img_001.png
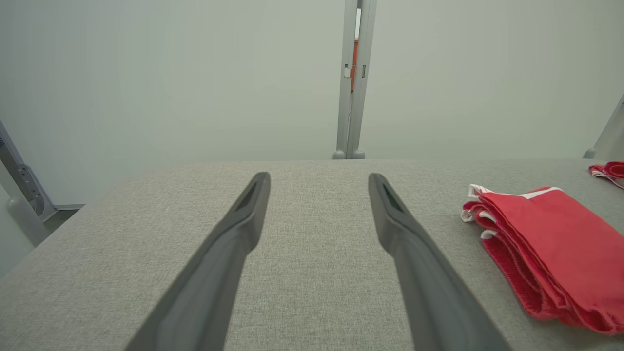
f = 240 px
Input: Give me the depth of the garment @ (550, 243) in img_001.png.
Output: 204 millimeters
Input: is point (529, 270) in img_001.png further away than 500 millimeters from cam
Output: no
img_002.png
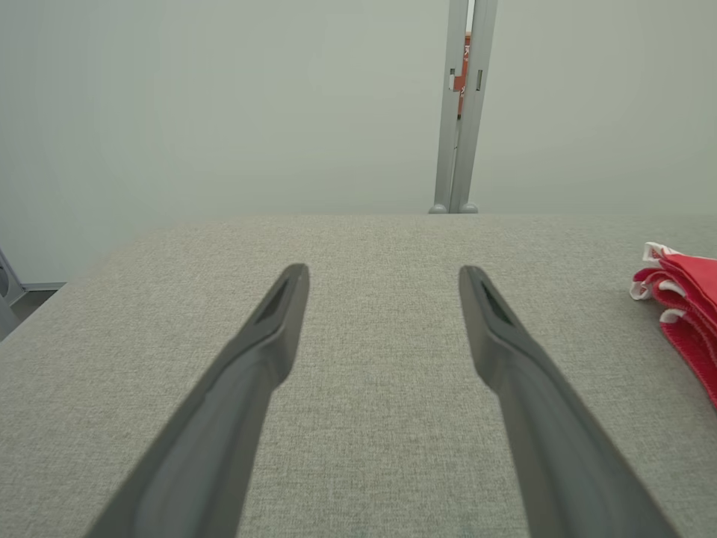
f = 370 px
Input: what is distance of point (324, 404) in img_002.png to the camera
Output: 223 millimeters
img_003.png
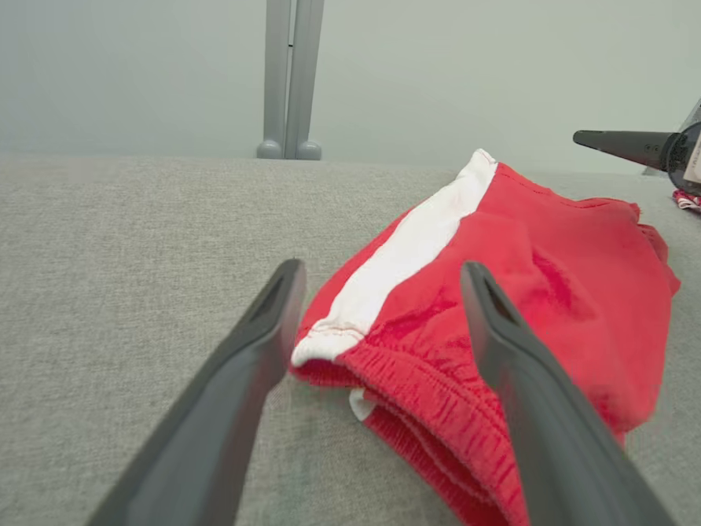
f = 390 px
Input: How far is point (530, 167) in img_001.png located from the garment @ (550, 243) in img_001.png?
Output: 309 millimeters
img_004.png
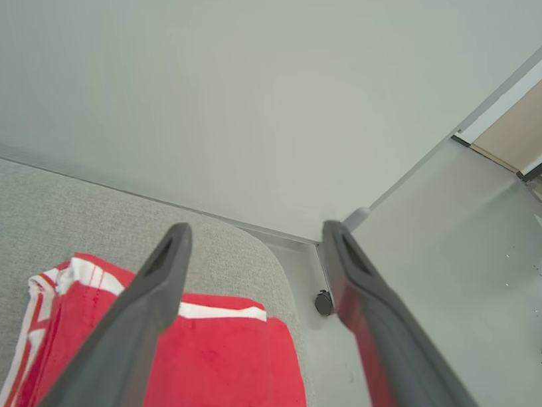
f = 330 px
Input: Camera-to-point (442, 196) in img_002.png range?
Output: 761 millimeters
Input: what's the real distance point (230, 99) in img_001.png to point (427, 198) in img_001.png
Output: 569 millimeters
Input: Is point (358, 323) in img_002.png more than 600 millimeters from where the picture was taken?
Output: no
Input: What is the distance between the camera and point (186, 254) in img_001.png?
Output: 246 millimeters
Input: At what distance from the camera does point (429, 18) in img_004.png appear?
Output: 528 millimeters
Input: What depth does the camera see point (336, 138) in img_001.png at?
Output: 754 millimeters
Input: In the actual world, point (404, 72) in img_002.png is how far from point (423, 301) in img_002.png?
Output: 503 millimeters
